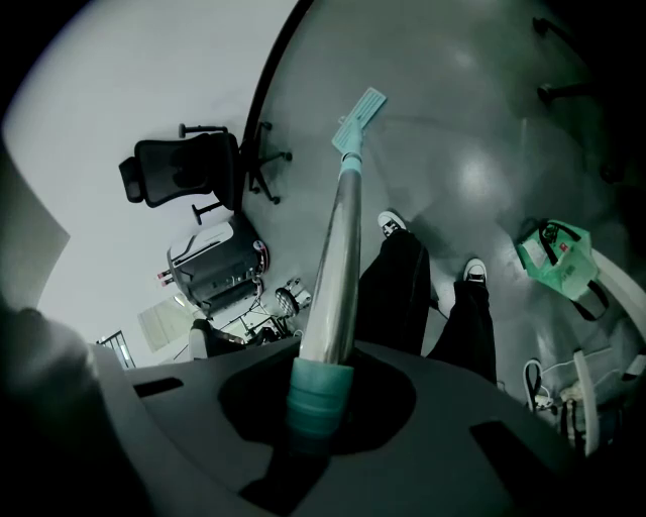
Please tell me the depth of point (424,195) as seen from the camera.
53.9 cm.
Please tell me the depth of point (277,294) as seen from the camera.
146.4 cm.
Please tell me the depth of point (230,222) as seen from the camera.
161.6 cm.
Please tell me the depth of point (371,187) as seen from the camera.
67.6 cm.
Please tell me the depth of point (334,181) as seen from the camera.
79.8 cm.
